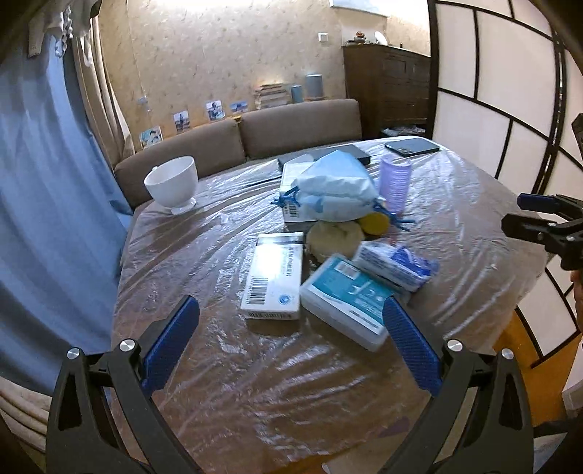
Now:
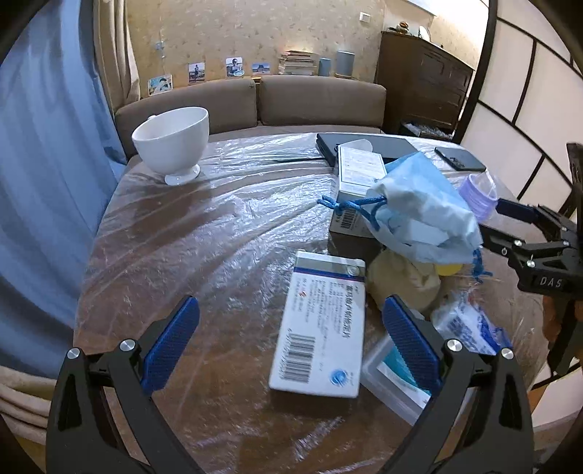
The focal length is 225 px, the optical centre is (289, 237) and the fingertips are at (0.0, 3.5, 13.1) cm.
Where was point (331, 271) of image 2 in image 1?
[278, 241]
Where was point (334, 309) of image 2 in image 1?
[280, 262]
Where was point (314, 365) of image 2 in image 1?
[267, 293]
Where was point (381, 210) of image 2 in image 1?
[302, 195]
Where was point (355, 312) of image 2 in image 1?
[295, 261]
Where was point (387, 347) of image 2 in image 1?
[316, 276]
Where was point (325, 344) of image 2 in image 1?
[274, 281]
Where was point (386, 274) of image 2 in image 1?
[316, 235]
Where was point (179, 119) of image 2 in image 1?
[175, 167]
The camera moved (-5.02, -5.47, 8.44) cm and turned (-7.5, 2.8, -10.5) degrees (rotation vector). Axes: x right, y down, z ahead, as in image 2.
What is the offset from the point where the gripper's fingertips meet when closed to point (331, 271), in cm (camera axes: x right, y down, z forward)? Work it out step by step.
Match in image 1: (278, 241)
Lens distortion: small
Without the rotation = (278, 241) rotated by (7.5, -2.8, 10.5) degrees = (269, 208)
Disparity in y = 208 − 271 = -63 px
Pixels from centre = 208 − 237 = -29 px
Depth = (focal length × move down − pixels from centre × move ahead) ÷ disparity = (225 × (-5.47) − (-29) × 8.44) ÷ (-63) = (-1230.75 − (-244.76)) ÷ (-63) = -985.99 ÷ (-63) = 15.7 cm
Right of the camera = (x − centre x) × depth ÷ focal length = (331 − 289) × 15.7 ÷ 225 = 2.9 cm
Down from the camera = (y − centre y) × depth ÷ focal length = (271 − 237) × 15.7 ÷ 225 = 2.4 cm
Offset = (right, down, depth) − fingertips = (2.9, 2.4, 15.7) − (0.0, 3.5, 13.1) = (2.9, -1.1, 2.6) cm
Between the fingers? no
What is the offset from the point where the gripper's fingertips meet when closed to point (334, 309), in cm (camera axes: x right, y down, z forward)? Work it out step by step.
Match in image 1: (280, 262)
Lens distortion: small
Without the rotation = (280, 262) rotated by (7.5, -2.8, 10.5) degrees = (267, 230)
Disparity in y = 230 − 309 = -79 px
Pixels from centre = 230 − 237 = -7 px
Depth = (focal length × move down − pixels from centre × move ahead) ÷ disparity = (225 × (-5.47) − (-7) × 8.44) ÷ (-79) = (-1230.75 − (-59.08)) ÷ (-79) = -1171.67 ÷ (-79) = 14.8 cm
Right of the camera ≈ 3.1 cm
Down from the camera ≈ 5.0 cm
Offset = (right, down, depth) − fingertips = (3.1, 5.0, 14.8) − (0.0, 3.5, 13.1) = (3.1, 1.5, 1.7) cm
Between the fingers? no
